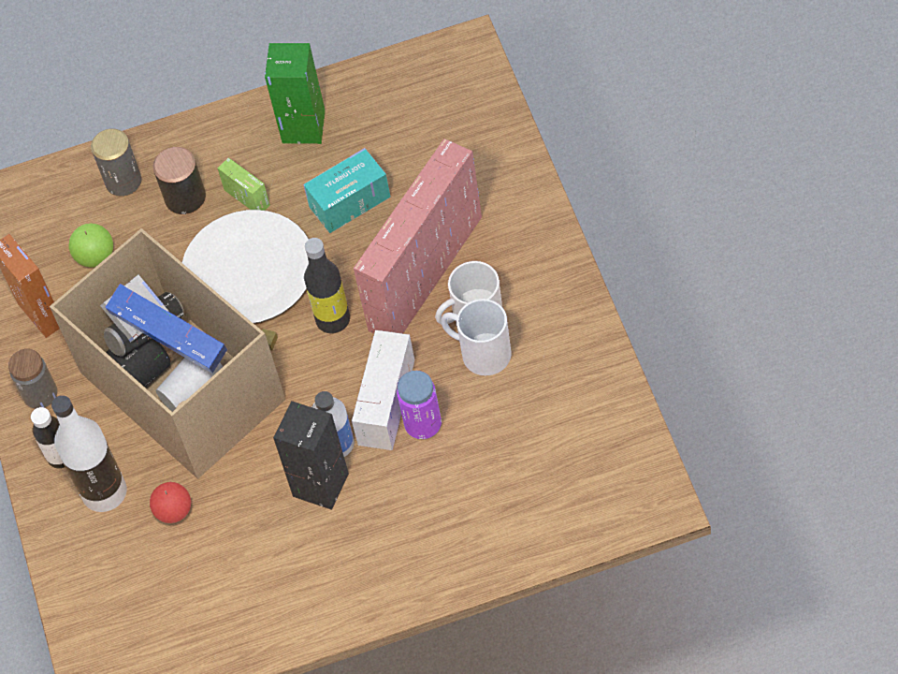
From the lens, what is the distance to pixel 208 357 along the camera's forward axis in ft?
12.035

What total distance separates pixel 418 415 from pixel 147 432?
0.472 metres

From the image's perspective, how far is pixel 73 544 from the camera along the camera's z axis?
3.742 metres

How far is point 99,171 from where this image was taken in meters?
4.112

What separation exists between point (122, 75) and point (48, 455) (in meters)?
1.487

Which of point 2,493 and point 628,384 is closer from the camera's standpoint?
point 628,384

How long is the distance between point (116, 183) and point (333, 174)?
390 millimetres

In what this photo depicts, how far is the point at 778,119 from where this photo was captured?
4835mm

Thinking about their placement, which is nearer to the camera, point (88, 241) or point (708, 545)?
point (88, 241)

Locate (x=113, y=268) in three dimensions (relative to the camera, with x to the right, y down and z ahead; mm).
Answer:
(-551, -113, 3778)

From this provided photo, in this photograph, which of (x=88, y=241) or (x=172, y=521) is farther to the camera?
(x=88, y=241)

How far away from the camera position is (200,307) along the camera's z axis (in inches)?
150.53

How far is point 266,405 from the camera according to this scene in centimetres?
380.4

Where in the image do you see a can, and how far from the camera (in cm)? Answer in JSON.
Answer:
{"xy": [179, 180], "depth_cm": 395.6}

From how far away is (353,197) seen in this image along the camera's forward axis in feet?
12.988

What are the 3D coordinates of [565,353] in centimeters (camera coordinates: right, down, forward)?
(19.4, 2.7, 383.9)

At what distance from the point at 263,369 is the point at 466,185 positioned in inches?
18.49

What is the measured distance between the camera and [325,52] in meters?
5.030
